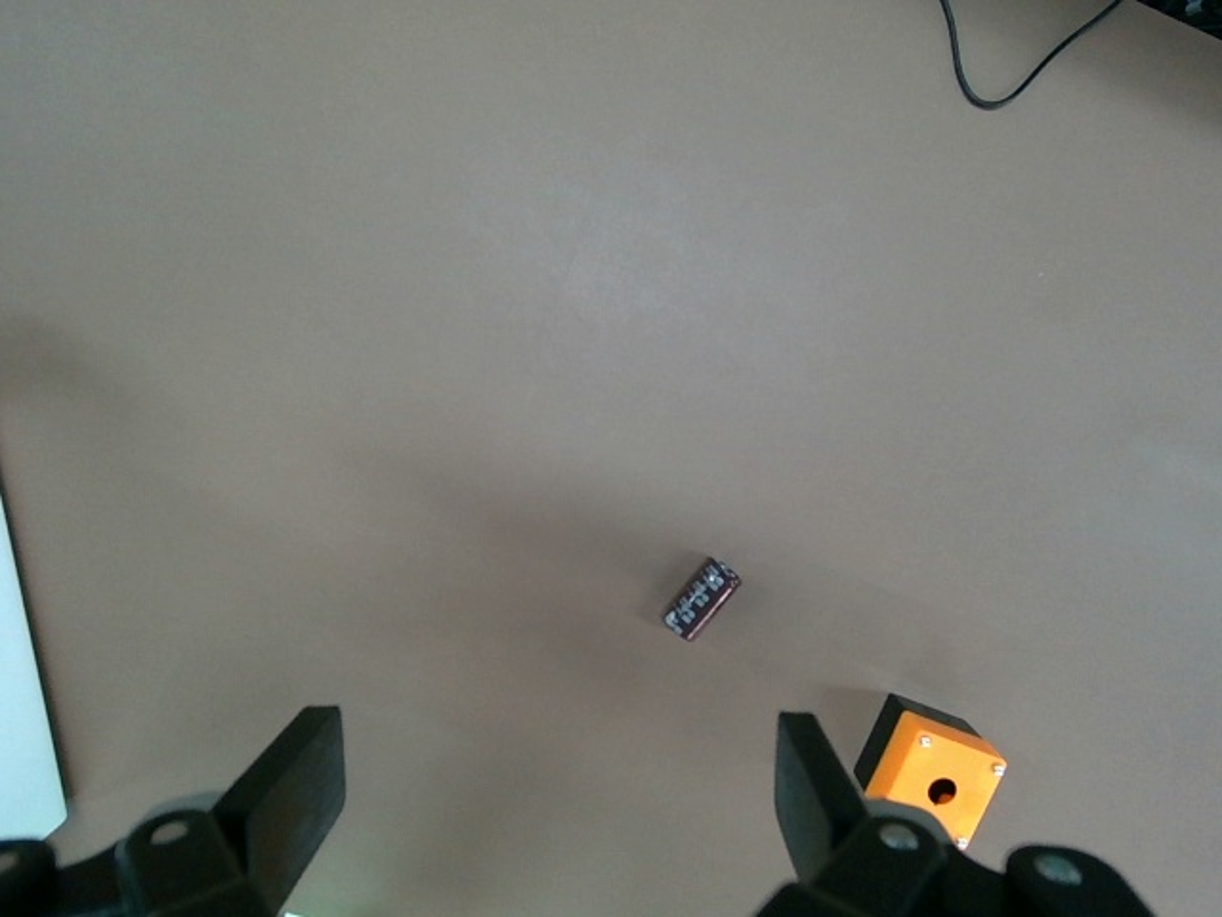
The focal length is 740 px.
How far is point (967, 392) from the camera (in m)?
0.567
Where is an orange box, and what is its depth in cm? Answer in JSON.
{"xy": [930, 774], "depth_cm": 54.2}
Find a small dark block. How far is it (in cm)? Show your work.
Location: (701, 600)
Edge pixels: (674, 631), (728, 566)
Span in pixels = √((728 − 674)² + (631 − 566)²) = 85 px
Real span ≈ 6.7 cm
Distance = focal length × real span ÷ span in pixels = 740 × 6.7 ÷ 85 = 58.3 cm
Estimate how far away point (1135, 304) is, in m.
0.557
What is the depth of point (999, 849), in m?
0.616
